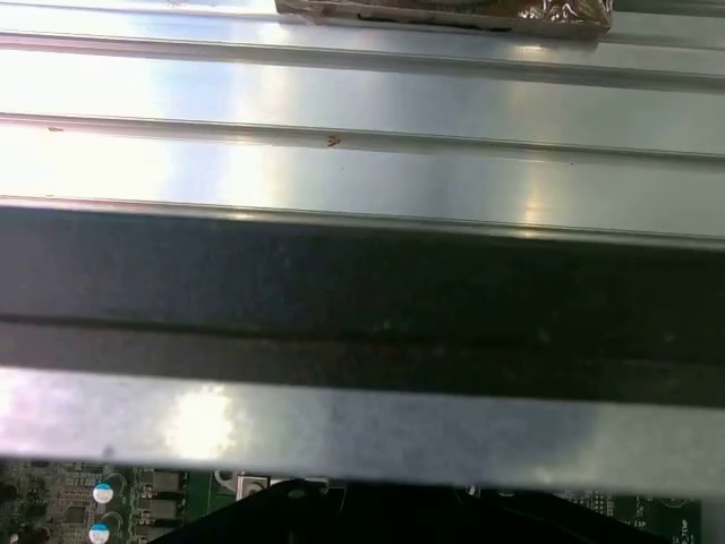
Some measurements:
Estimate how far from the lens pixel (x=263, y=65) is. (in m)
The camera is 0.216 m from pixel (x=263, y=65).

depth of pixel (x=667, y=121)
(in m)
Somewhere near 0.214 m.

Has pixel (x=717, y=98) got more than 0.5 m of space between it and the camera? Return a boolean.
false

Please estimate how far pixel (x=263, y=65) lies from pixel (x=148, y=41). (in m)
~0.057 m

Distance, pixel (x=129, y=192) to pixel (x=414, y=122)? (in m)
0.140 m

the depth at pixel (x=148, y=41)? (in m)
Maybe 0.216 m.

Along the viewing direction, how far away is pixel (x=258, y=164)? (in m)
That's 0.216 m.

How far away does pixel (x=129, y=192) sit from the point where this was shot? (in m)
It's about 0.213 m away.

